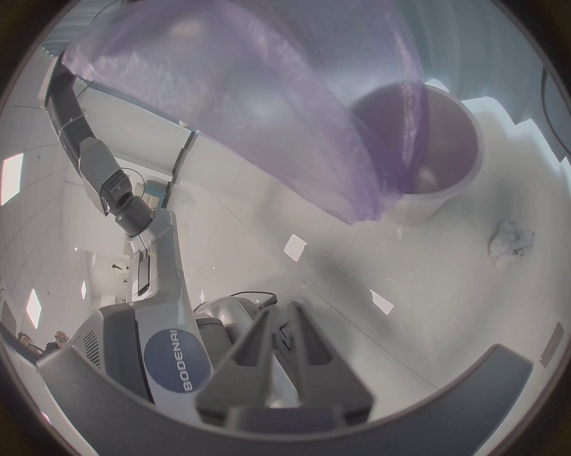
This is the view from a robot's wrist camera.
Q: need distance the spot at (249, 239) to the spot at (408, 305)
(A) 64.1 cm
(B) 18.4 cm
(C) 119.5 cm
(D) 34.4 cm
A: A
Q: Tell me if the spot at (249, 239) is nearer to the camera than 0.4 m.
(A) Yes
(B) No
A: B
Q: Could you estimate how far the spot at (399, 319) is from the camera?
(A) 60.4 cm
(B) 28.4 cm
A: B
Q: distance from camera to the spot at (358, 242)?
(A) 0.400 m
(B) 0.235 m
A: A
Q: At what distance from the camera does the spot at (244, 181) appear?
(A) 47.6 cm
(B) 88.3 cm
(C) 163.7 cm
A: B
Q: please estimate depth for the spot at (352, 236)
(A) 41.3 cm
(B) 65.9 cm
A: A
